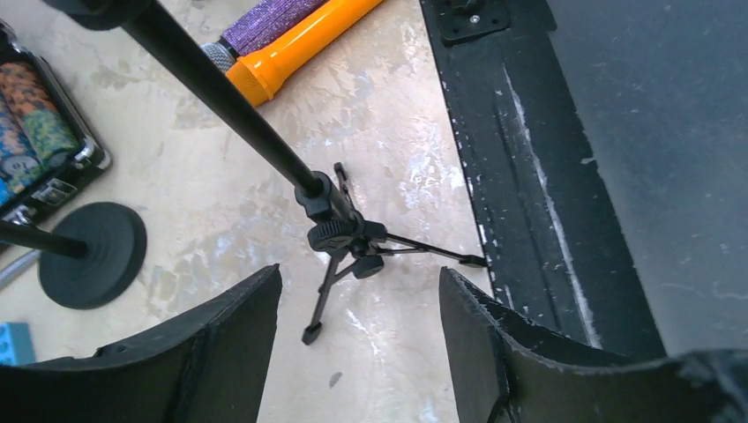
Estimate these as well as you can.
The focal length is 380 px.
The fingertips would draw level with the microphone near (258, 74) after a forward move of 10.8 inches.
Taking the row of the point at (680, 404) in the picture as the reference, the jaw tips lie above it.
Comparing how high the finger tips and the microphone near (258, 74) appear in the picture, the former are lower.
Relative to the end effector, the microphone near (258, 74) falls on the left.
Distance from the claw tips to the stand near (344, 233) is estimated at 1.5 inches.
